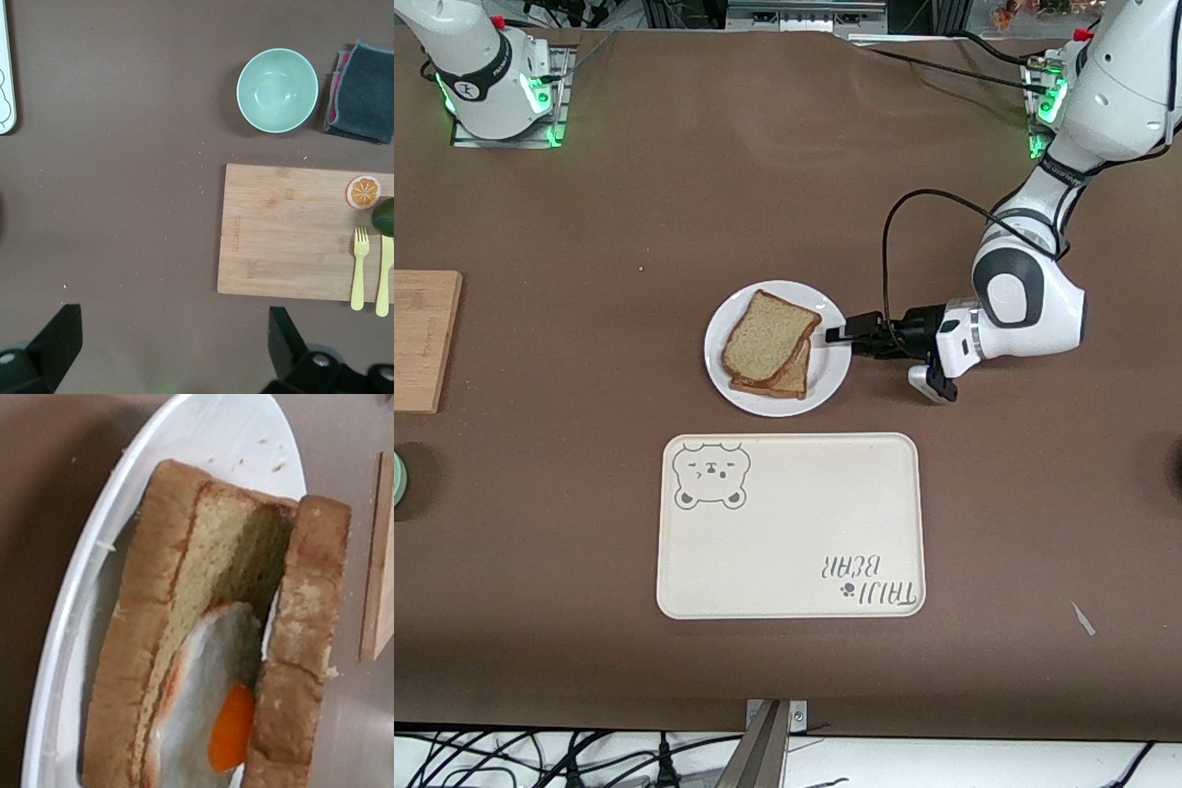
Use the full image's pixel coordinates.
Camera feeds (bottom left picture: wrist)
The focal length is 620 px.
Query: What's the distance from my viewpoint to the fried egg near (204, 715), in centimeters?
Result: 20.9 centimeters
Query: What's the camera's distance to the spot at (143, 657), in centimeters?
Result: 17.9 centimeters
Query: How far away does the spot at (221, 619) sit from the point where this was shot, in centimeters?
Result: 20.8 centimeters
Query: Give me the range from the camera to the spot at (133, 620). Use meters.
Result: 0.179 meters
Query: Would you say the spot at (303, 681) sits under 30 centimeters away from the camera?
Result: Yes
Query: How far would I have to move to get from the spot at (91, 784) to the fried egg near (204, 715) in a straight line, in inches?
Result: 1.7 inches
